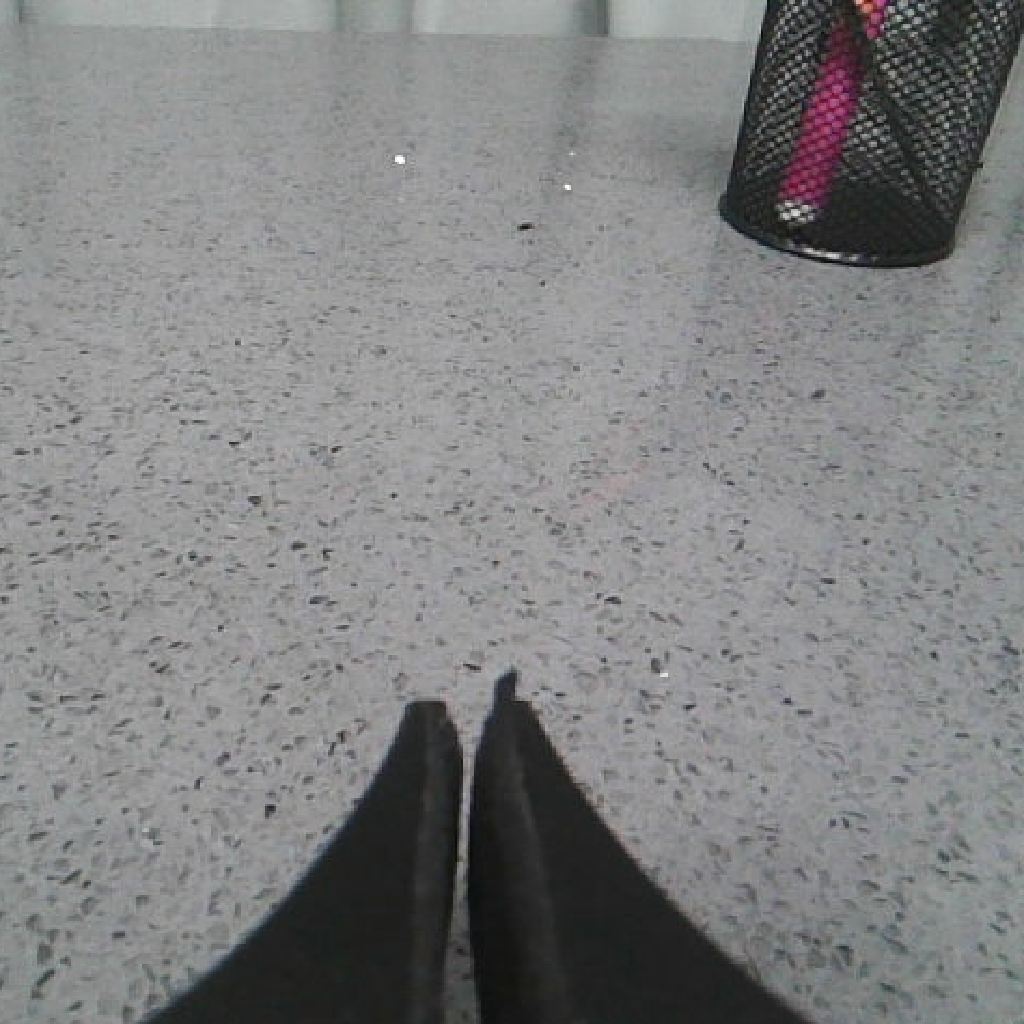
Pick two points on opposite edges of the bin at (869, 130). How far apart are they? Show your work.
Physical size: about 7.3 cm
Edge pixels: (748, 89), (983, 143)
Size in pixels = sqrt((983 - 748)^2 + (143 - 89)^2) = 241 px
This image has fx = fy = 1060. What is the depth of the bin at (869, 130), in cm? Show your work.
Distance = focal length * physical size / size in pixels = 1060 * 7.3 / 241 = 32.1 cm
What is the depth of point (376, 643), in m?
0.189
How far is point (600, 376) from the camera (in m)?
0.274
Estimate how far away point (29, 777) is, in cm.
16.1
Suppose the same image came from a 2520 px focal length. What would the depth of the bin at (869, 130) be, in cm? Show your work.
Distance = focal length * physical size / size in pixels = 2520 * 7.3 / 241 = 76.3 cm
